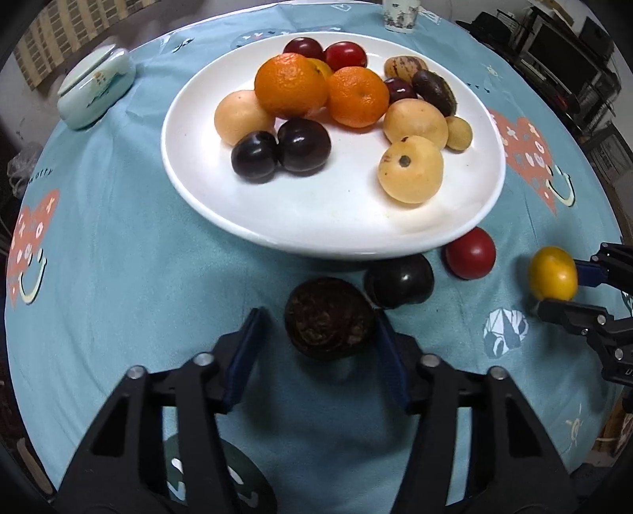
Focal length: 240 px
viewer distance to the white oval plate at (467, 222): 10.3 centimeters.
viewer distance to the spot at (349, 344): 10.0 centimeters.
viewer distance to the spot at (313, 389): 10.7 centimeters.
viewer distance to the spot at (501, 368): 6.2 centimeters.
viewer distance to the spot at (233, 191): 13.2 centimeters.
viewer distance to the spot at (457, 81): 15.6 centimeters.
